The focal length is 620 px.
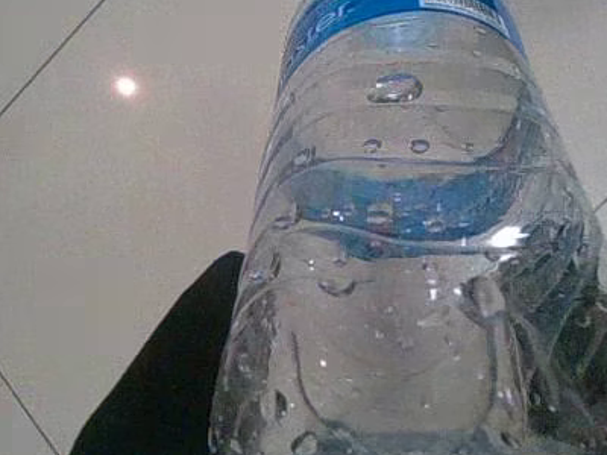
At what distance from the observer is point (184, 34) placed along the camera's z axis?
0.705 meters

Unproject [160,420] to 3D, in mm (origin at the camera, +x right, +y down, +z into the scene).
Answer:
(-15, 20, 65)

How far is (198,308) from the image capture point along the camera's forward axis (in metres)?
0.080

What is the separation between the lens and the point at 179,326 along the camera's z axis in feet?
0.254

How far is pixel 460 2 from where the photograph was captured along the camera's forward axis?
0.125 m

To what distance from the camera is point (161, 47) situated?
2.338ft

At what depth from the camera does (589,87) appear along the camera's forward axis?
584 millimetres

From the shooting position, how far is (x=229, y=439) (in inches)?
2.58

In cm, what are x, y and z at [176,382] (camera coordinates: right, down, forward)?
(-1.4, 1.7, 7.0)

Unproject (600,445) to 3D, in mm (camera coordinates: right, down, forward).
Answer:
(30, 22, 61)

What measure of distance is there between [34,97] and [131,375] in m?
0.776

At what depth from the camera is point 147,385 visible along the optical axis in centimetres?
6.9

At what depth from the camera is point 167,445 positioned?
63mm

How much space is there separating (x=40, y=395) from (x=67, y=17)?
0.450m

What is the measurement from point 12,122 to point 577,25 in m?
0.651
